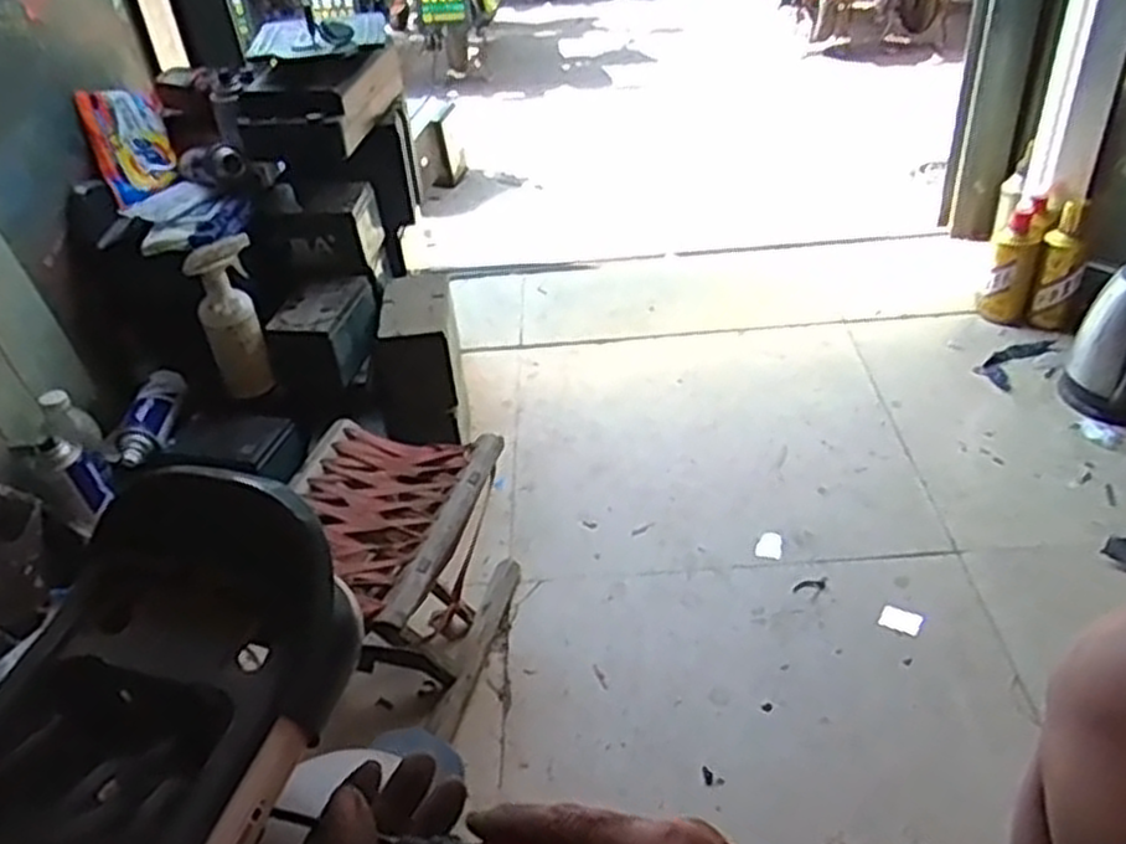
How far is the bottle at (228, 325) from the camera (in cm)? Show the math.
Endpoints: (214, 241), (243, 399)
Actual span ≈ 22.2 cm
Span in the image = √((243 − 214)² + (399 − 241)²) = 161 px
Focal length ≈ 910 px
Depth = focal length × actual span / span in the image = 910 × 22.2 / 161 = 125.5 cm
